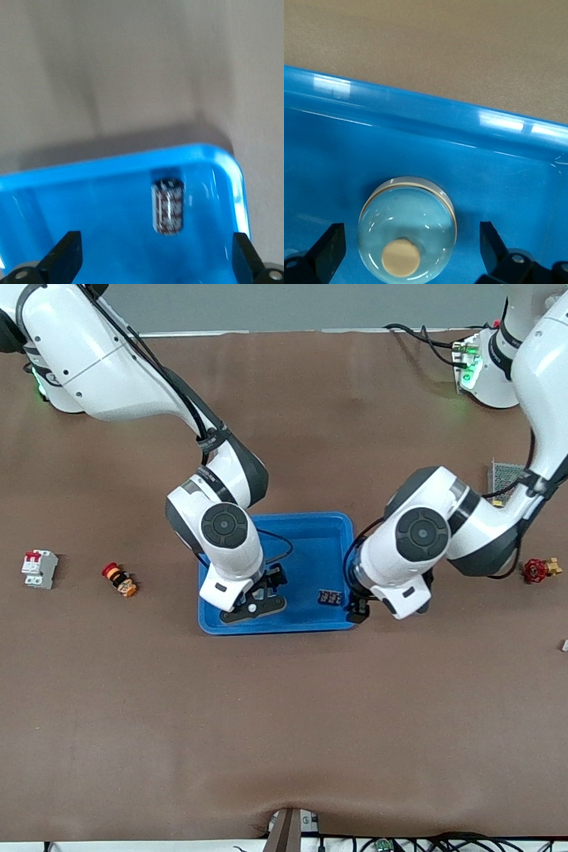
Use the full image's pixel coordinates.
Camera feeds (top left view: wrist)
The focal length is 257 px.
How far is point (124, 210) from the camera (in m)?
0.269
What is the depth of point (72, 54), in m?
0.226
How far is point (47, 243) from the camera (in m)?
0.292
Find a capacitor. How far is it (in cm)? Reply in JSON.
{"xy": [168, 205], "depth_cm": 23.0}
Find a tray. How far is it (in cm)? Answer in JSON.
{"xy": [58, 206], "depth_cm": 27.4}
